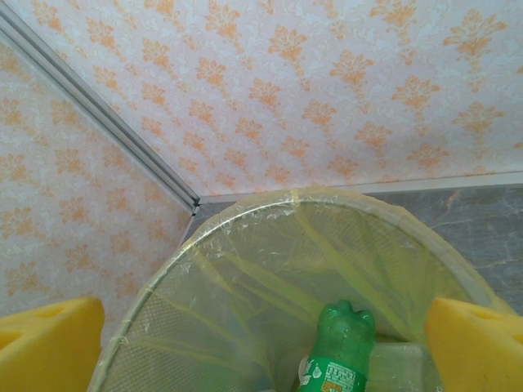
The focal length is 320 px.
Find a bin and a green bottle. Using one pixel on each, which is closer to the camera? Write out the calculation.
Bin: pixel (244, 214), depth ~ 26.4 cm
Green bottle: pixel (339, 351), depth ~ 31.6 cm
Comparison: 26.4 < 31.6
Answer: bin
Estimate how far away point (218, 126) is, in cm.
61.3
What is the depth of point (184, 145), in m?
0.70
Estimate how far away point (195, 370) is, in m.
0.28
